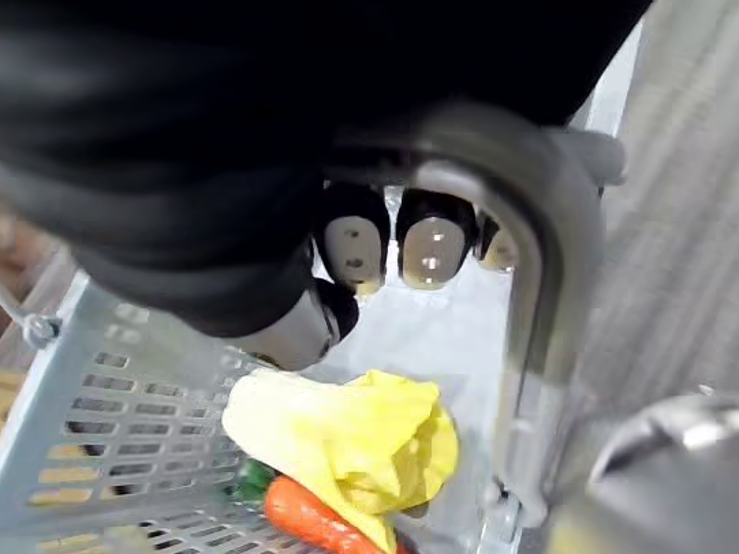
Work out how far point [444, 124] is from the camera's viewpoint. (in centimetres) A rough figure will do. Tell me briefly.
It's about 6cm away.

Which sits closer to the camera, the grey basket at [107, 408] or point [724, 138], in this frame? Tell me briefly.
The grey basket at [107, 408] sits closer.

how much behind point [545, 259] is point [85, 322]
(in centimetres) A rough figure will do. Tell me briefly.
About 19cm further away.

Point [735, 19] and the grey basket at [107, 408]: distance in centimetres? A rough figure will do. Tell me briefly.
~95cm

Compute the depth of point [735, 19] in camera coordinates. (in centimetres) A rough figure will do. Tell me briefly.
65cm, roughly.

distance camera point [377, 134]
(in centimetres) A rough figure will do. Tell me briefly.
Its depth is about 6cm.

